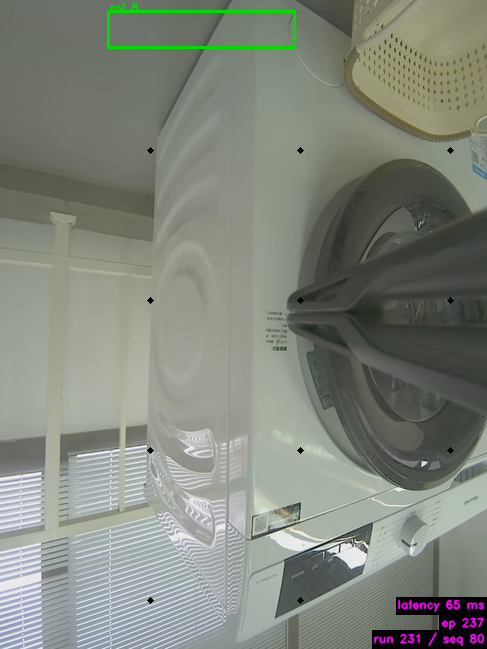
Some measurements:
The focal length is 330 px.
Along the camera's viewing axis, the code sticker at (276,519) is 38.1 cm out.
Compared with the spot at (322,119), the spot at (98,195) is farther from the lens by 62.8 cm.
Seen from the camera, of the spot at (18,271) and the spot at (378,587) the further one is the spot at (378,587).
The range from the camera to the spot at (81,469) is 118.3 cm.
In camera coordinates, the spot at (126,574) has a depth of 127.6 cm.
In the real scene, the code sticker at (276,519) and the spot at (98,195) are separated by 104.9 cm, point to point.
